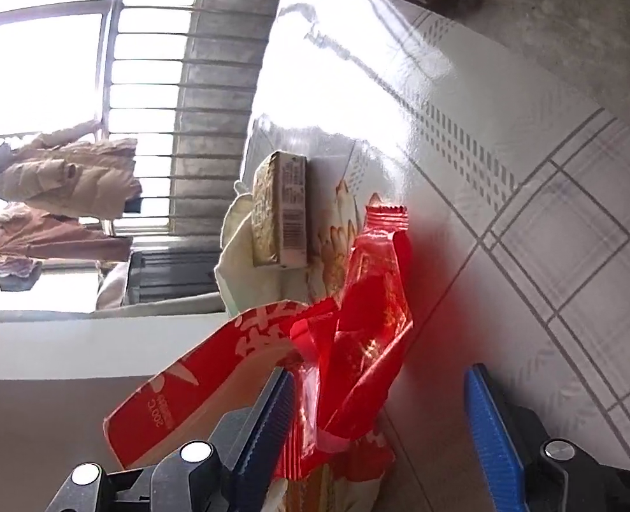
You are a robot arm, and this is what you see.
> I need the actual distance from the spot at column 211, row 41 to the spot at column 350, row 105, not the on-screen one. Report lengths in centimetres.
209.6
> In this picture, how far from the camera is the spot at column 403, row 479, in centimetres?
17.1
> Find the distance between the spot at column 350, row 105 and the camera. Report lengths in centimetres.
22.1
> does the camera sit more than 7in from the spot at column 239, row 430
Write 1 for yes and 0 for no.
0
